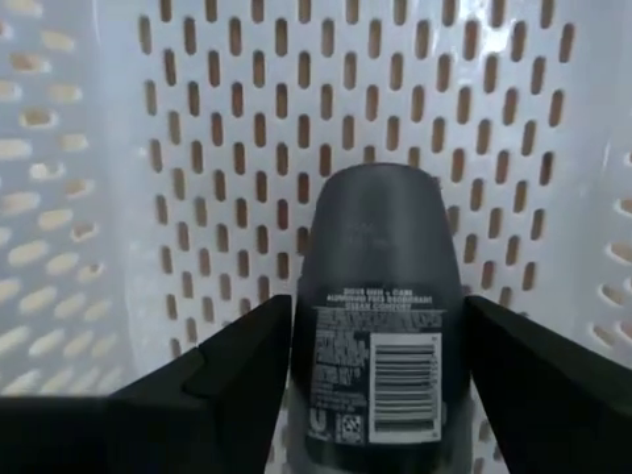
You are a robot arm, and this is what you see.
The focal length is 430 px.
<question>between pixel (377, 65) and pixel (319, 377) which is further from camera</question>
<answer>Pixel (377, 65), I'd say.</answer>
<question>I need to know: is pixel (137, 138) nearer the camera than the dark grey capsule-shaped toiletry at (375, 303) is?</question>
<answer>No</answer>
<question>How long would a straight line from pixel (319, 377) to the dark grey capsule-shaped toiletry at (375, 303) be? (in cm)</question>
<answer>About 1.8 centimeters, straight-line.</answer>
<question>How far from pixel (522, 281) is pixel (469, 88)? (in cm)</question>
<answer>Around 6.4 centimeters, point to point.</answer>
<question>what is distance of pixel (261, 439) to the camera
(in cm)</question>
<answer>I'd estimate 8.1 centimeters.</answer>
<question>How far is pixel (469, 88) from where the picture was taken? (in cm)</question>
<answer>12.5 centimeters.</answer>
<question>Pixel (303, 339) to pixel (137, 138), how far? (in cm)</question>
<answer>roughly 9.3 centimeters</answer>
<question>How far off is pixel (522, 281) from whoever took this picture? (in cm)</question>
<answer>It's roughly 13.8 centimeters from the lens.</answer>
